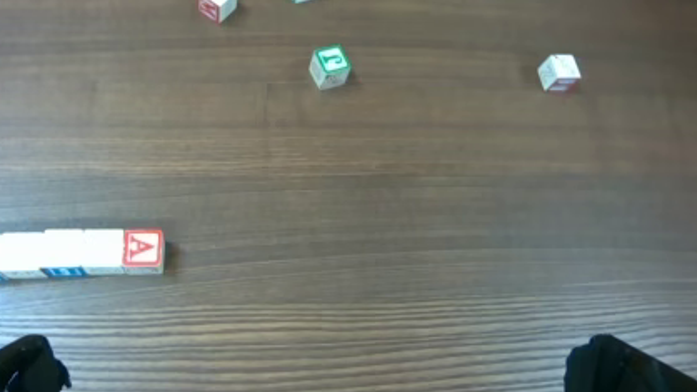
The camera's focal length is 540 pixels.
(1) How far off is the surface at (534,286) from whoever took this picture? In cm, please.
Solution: The camera is 53 cm from the surface at (534,286).
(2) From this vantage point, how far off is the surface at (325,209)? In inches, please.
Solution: The depth is 20 in.
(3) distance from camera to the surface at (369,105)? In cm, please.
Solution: Maybe 56 cm.
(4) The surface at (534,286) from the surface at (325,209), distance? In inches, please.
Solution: About 8 in, straight-line.
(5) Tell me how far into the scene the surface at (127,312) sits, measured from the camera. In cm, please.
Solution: Approximately 44 cm.
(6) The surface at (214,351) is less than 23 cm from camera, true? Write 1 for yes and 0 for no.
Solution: 0
